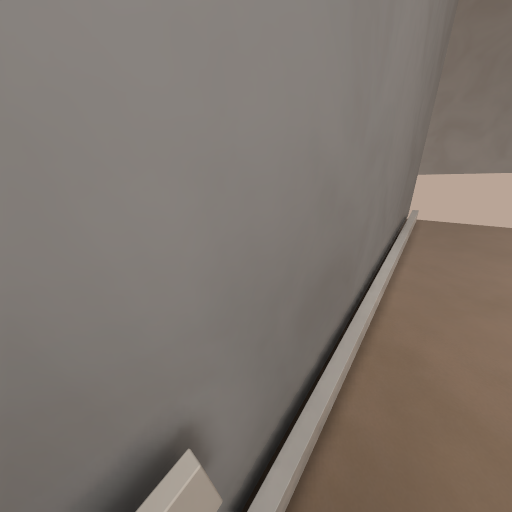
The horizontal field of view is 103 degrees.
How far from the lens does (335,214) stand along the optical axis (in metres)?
0.447

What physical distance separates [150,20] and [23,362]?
0.225 metres

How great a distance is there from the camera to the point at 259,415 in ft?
1.253

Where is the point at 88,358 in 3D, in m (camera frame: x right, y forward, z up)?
(-0.120, 0.145, -0.073)

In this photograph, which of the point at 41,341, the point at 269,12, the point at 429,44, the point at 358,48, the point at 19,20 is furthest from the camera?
the point at 429,44

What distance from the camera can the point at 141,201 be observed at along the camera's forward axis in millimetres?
148

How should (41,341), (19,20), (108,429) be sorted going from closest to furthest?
1. (19,20)
2. (41,341)
3. (108,429)

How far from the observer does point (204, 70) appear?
0.162 meters

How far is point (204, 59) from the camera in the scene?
16.0 centimetres

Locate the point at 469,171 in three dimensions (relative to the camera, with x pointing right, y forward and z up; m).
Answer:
(2.955, 2.802, 1.170)

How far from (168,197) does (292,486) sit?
59.1 centimetres

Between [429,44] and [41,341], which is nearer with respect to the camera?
[41,341]

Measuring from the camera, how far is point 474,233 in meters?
1.323

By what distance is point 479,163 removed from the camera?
271.4 cm

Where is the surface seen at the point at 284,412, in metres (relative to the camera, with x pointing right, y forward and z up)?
(0.068, 0.483, -0.374)

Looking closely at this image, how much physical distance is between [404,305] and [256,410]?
79.7 centimetres

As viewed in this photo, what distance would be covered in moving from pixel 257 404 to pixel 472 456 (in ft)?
1.689

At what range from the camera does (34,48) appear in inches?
3.86

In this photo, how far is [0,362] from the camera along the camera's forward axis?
113 millimetres

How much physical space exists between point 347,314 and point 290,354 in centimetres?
44.0

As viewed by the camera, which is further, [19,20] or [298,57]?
[298,57]

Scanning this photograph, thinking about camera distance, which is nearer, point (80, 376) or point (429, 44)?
point (80, 376)
